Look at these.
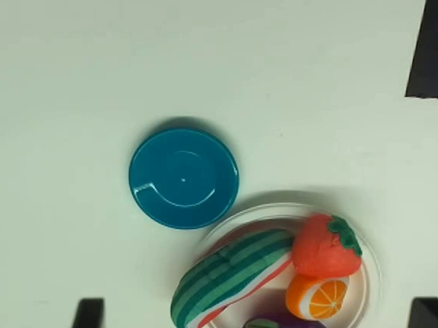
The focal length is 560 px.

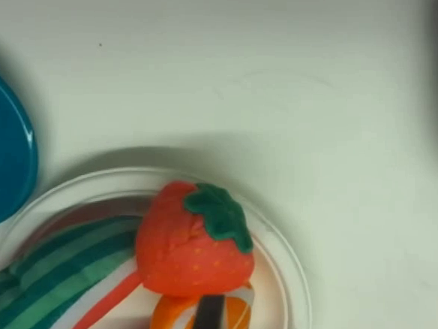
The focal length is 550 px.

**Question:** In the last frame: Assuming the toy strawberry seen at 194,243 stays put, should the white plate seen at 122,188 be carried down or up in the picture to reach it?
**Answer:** down

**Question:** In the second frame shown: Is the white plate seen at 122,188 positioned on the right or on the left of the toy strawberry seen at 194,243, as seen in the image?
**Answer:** left

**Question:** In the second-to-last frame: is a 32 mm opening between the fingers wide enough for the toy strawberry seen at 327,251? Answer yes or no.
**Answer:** no

